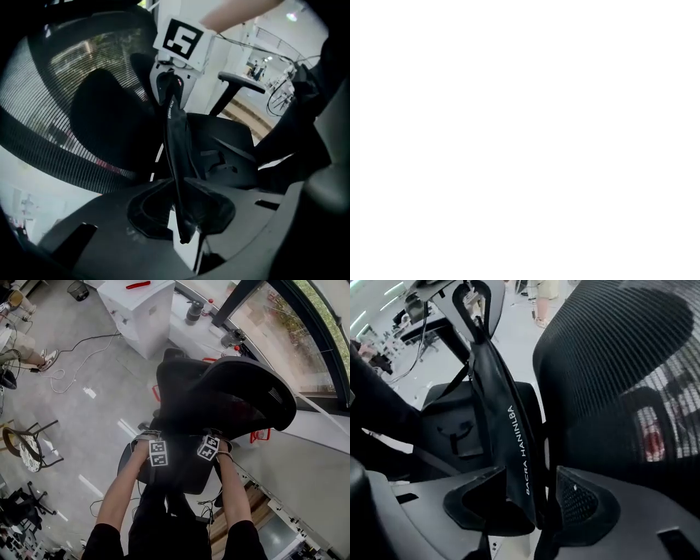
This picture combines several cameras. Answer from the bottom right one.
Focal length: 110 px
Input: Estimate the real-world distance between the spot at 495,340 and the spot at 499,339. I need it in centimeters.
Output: About 5.2 centimeters.
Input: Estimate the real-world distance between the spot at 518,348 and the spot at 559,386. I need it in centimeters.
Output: About 132.4 centimeters.
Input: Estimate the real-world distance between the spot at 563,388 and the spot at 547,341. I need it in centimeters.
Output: About 9.8 centimeters.
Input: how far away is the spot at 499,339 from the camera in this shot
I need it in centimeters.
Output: About 124.9 centimeters.
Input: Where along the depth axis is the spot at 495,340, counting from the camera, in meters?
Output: About 1.253 meters.
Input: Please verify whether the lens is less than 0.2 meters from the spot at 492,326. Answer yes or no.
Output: Yes.
